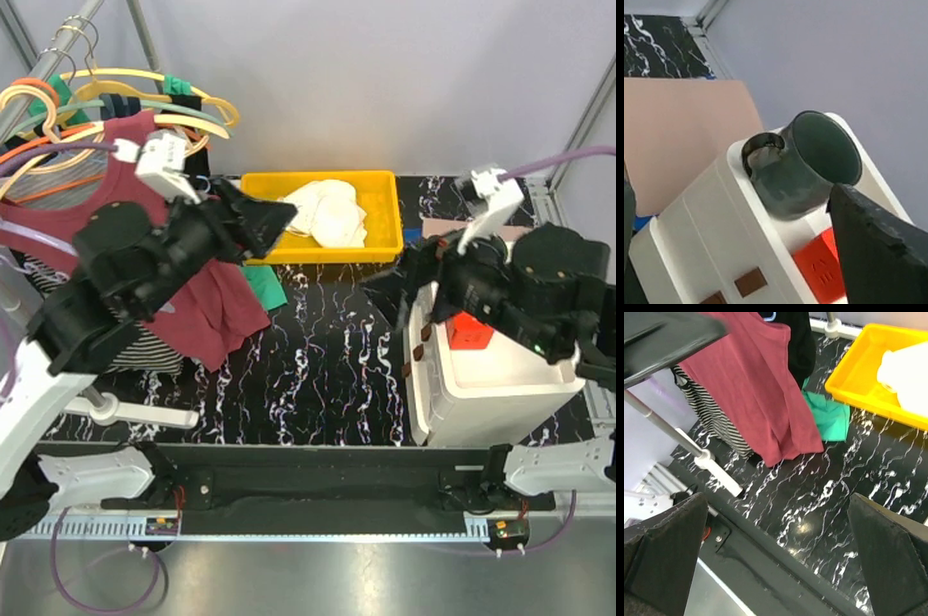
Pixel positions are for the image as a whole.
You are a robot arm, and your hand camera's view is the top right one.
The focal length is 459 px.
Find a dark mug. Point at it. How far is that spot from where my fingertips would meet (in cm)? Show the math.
Where the fingertips would meet: pixel (735, 191), depth ≈ 14.9 cm
Dark mug: pixel (809, 163), depth ≈ 45.6 cm
Forward = object depth - fingertip depth = 45.6 - 14.9 = 30.7 cm
Right of the fingertips ≈ 7.1 cm
Down from the fingertips ≈ 1.2 cm
Total distance = √(forward² + right² + down²) = √(30.7² + 7.1² + 1.2²) = 31.5 cm
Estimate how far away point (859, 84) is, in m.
0.848
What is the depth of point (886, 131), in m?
0.829
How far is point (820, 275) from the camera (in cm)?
43.5
